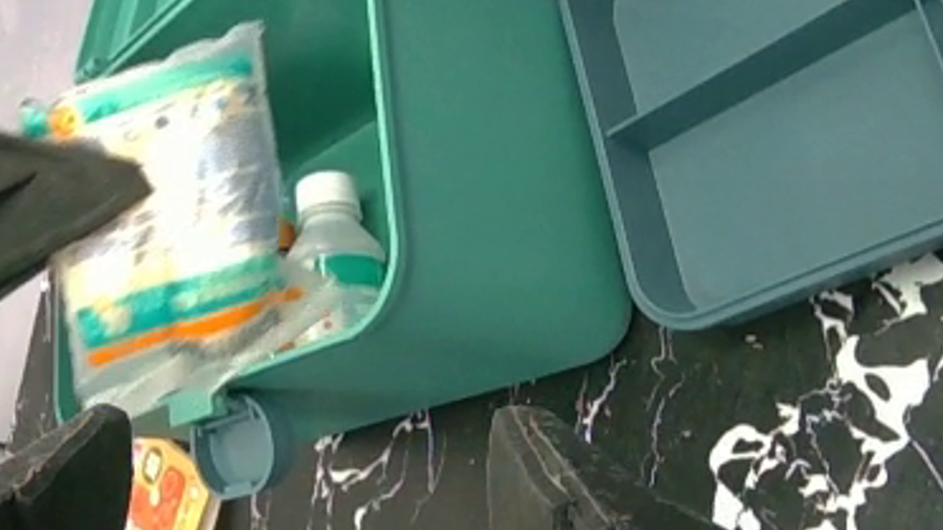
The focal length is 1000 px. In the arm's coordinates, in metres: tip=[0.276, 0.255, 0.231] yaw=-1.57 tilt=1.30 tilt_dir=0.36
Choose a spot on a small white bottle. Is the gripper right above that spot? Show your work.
Small white bottle: at (335, 244)
Going straight down, the gripper lands at: (903, 485)
Gap right in the image ≈ -0.201 m
Gap up in the image ≈ 0.113 m
Image right, in the arm's axes = (cos(yaw), sin(yaw)) = (cos(-1.57), sin(-1.57)) = (0.001, -1.000)
Image up, in the arm's axes = (-sin(yaw), cos(yaw)) = (1.000, 0.001)
Move = gap right * image right + gap up * image up = -0.201 * (0.001, -1.000) + 0.113 * (1.000, 0.001) = (0.113, 0.201) m
Target = tip + move = (0.276, 0.255) + (0.113, 0.201) = (0.389, 0.456) m
Length of the move = sqrt(0.113^2 + 0.201^2) = 0.231 m
Lined up (within 0.02 m)? 0.231 >= 0.02, so no
